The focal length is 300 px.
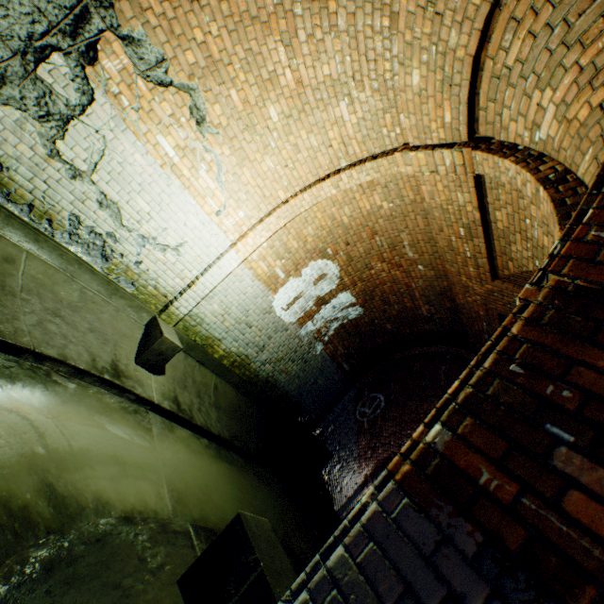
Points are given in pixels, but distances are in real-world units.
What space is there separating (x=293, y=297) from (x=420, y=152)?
341cm

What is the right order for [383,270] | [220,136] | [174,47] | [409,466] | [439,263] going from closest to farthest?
[409,466] < [174,47] < [220,136] < [439,263] < [383,270]

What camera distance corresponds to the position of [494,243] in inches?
171

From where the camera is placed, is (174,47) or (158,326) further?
(158,326)

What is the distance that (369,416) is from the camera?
9.18 meters

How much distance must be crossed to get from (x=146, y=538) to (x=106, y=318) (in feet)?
9.54

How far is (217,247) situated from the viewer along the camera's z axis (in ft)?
16.3

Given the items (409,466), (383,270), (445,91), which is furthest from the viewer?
(383,270)

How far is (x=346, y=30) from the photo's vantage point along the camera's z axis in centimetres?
334

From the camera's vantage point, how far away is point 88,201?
145 inches

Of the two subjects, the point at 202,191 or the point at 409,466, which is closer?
the point at 409,466

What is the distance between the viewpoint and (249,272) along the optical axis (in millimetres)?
5457

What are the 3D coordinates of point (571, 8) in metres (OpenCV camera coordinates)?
(1.86, -2.03, 2.09)

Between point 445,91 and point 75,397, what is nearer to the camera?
point 75,397

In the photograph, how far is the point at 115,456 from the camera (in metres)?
2.64

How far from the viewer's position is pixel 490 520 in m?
0.92

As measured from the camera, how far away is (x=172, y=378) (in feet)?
15.0

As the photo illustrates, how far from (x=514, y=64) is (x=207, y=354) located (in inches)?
215

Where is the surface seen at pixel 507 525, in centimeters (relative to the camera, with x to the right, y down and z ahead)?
(61, 66, 90)

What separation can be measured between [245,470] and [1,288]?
3.76 meters

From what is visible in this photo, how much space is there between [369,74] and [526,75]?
174cm

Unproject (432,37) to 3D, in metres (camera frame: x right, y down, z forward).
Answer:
(1.24, -2.51, 2.86)

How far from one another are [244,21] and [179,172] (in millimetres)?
1883
